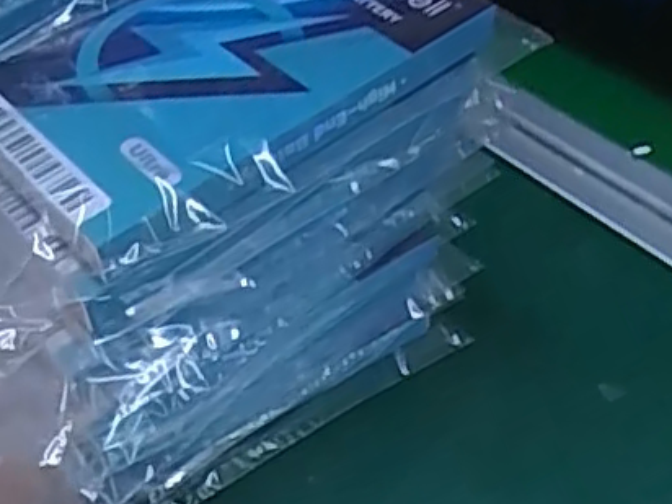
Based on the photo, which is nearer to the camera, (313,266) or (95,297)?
(95,297)

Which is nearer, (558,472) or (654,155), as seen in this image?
(558,472)

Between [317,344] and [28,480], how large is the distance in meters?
0.095

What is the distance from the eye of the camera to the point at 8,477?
0.241 meters

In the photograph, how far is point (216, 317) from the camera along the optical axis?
242 mm

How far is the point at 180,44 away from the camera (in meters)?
0.248

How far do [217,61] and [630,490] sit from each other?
0.184 m

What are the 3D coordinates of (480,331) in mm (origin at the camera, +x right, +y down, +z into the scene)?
(50, 28, 345)

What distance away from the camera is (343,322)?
0.301 m

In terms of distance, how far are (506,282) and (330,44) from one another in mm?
139

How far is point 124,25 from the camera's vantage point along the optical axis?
255 millimetres

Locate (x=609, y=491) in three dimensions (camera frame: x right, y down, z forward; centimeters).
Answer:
(8.4, 7.4, 30.8)

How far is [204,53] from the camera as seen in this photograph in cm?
24.7

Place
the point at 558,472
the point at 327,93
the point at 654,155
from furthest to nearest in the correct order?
the point at 654,155 > the point at 558,472 > the point at 327,93

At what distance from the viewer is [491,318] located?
1.137ft

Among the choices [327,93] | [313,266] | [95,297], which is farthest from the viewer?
[313,266]

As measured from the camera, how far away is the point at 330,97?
0.776ft

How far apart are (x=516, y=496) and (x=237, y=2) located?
17.2 centimetres

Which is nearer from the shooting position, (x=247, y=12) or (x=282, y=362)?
(x=247, y=12)

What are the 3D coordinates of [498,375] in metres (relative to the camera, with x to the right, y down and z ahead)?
(0.055, 0.042, 0.333)

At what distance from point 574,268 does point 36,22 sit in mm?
214

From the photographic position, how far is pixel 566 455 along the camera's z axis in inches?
12.43
